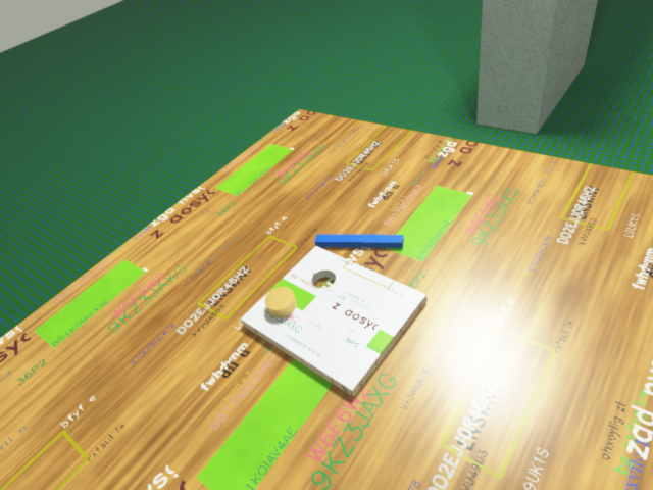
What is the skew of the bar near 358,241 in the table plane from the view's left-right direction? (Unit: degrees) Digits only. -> 12
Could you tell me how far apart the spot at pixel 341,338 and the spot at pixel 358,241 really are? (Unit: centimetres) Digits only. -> 11.1
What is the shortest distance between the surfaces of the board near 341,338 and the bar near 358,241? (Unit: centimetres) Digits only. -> 0.7
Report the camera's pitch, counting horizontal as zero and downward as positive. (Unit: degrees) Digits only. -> 42
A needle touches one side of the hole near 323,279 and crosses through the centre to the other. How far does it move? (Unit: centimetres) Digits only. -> 2.2
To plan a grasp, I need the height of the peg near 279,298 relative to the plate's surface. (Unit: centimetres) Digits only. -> 1.1
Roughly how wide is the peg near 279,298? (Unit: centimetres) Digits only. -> 2.5
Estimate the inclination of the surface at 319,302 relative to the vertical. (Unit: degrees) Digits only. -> 90
